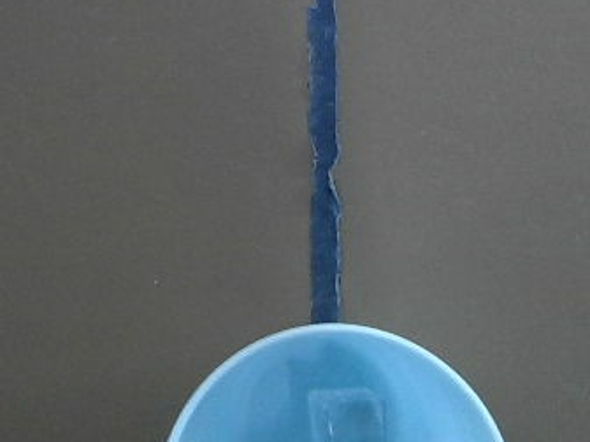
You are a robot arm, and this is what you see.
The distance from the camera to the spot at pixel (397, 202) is 10.5 in.
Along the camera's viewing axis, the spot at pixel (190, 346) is 10.4 in out.
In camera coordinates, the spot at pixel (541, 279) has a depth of 10.5 in.
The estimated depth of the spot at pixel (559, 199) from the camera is 10.5 in.
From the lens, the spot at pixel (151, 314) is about 10.4 in away.
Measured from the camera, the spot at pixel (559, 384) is 10.5 in away.
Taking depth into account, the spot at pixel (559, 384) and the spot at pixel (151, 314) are 5.2 in apart.
